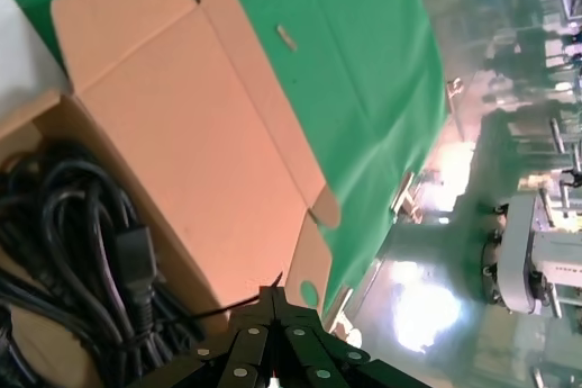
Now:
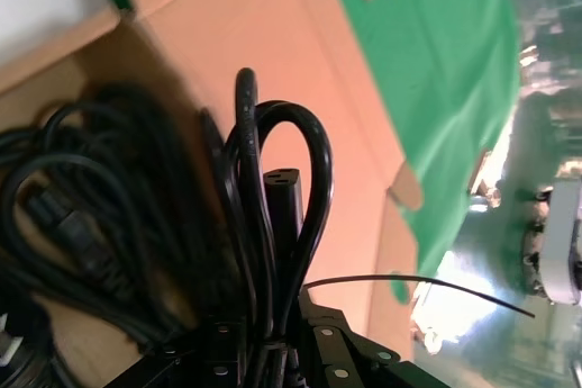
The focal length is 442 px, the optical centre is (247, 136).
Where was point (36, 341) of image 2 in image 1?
[0, 329]
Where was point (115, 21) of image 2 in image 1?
[57, 98]
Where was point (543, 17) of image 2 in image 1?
[505, 37]
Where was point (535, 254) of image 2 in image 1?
[494, 265]
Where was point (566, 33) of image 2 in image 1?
[524, 53]
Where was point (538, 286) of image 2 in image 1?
[497, 295]
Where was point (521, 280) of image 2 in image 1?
[482, 290]
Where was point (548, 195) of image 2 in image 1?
[506, 208]
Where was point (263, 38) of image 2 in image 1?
[187, 95]
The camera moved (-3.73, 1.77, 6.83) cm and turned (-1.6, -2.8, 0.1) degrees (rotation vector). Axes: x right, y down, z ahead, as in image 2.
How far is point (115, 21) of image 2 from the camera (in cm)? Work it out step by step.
In image 1: (57, 98)
Lens distortion: small
Corrected for the turn = (57, 98) rotated by (1.6, 2.8, -0.1) degrees = (82, 87)
Shift in y = 87 − 21 = 66 px
Pixels from centre = 87 − 136 = -49 px
Depth = (focal length × move down − pixels from centre × move ahead) ÷ shift = (442 × 1.77 − (-49) × 6.83) ÷ 66 = (782.34 − (-334.67)) ÷ 66 = 1117.01 ÷ 66 = 16.9 cm
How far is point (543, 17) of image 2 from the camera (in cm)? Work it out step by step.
In image 1: (505, 37)
Lens distortion: small
Corrected for the turn = (505, 37) rotated by (1.6, 2.8, -0.1) degrees = (537, 20)
Shift in x = 537 − 543 = -6 px, too small to triangulate
Depth ≈ 355.0 cm
